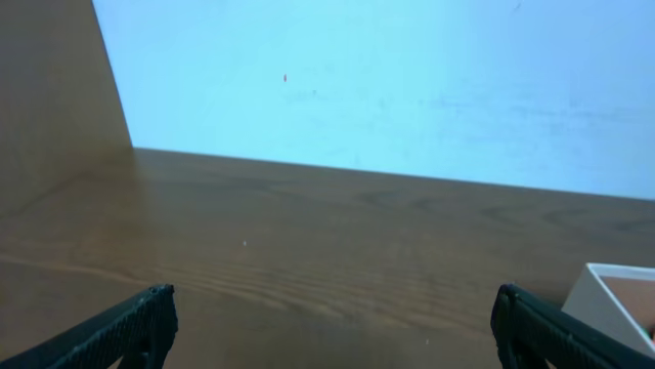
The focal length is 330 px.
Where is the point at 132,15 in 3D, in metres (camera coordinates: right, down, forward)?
(-0.354, -0.303, 0.590)

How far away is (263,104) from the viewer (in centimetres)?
62.0

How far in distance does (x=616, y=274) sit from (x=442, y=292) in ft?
0.526

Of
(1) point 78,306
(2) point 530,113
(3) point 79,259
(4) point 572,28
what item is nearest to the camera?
(1) point 78,306

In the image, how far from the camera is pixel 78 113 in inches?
23.34

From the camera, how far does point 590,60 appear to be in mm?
495

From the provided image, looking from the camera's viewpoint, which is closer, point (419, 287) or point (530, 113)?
point (419, 287)

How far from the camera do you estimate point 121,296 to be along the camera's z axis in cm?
36.0

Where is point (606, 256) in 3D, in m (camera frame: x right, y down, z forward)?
(0.372, 0.096, 0.442)

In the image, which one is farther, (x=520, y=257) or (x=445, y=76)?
(x=445, y=76)

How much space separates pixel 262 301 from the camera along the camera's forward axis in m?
0.360

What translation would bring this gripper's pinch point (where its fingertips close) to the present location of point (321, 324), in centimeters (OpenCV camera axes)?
(-0.7, 10.8, 24.2)

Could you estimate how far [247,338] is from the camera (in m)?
0.319

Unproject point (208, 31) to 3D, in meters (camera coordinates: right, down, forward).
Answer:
(-0.213, -0.268, 0.577)

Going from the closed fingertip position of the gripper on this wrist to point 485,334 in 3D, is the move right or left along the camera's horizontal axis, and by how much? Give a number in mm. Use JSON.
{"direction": "right", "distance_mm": 158}

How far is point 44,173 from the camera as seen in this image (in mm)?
547

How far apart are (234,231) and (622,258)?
1.736ft

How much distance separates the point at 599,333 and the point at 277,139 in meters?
0.614

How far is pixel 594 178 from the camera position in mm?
574

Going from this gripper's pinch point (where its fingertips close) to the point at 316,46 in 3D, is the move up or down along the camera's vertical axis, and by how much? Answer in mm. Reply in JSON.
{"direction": "up", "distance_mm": 265}

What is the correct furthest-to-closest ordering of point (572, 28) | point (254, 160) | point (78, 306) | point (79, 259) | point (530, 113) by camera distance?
1. point (254, 160)
2. point (530, 113)
3. point (572, 28)
4. point (79, 259)
5. point (78, 306)

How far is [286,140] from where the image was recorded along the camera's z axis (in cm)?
64.6

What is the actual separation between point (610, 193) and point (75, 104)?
96.2cm

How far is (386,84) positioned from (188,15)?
362mm

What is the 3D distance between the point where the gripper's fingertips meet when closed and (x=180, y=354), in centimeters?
27.7

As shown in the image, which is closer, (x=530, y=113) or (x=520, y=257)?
(x=520, y=257)

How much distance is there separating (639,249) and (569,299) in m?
0.277
